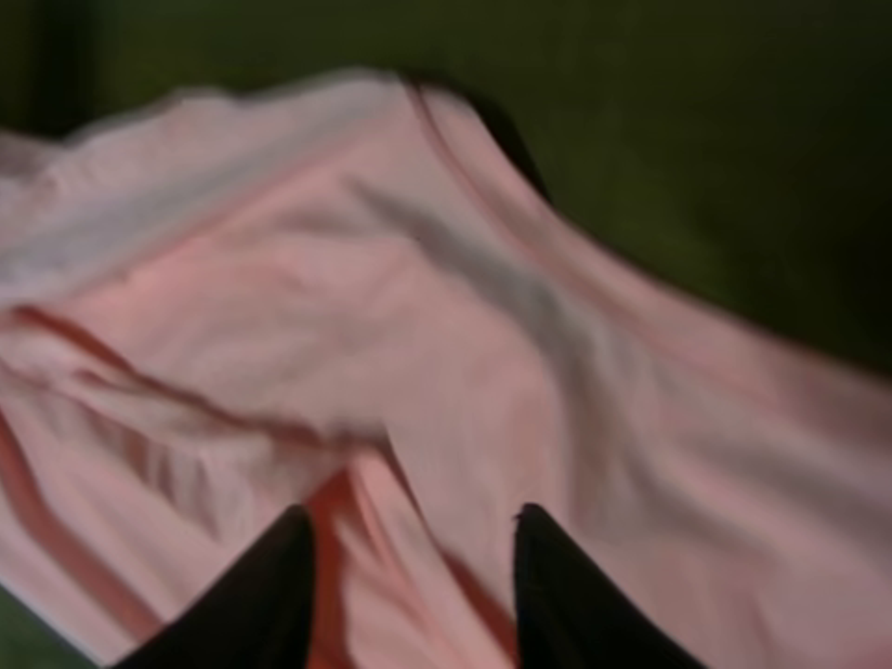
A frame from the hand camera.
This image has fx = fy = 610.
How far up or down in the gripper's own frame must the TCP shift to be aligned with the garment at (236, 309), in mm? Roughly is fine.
down: 41 mm

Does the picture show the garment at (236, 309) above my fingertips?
yes

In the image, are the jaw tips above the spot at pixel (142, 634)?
yes

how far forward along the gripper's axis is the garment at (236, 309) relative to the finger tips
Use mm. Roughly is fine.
approx. 199 mm

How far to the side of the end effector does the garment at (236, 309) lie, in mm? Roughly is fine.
left: 88 mm

